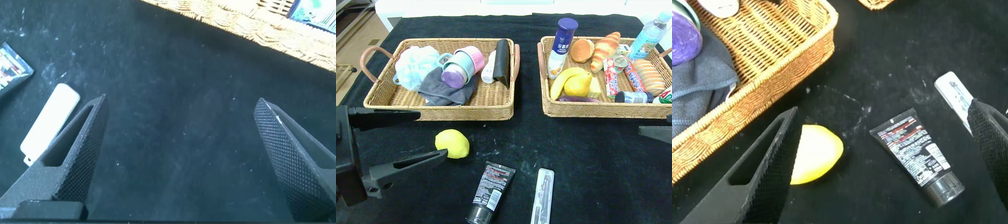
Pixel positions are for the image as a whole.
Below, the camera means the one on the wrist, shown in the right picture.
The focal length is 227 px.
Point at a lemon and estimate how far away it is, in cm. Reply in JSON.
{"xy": [815, 155], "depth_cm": 24.3}
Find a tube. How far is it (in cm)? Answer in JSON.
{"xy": [917, 155], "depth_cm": 28.5}
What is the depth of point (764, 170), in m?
0.08
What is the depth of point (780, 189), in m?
0.09
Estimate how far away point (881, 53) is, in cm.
36.0
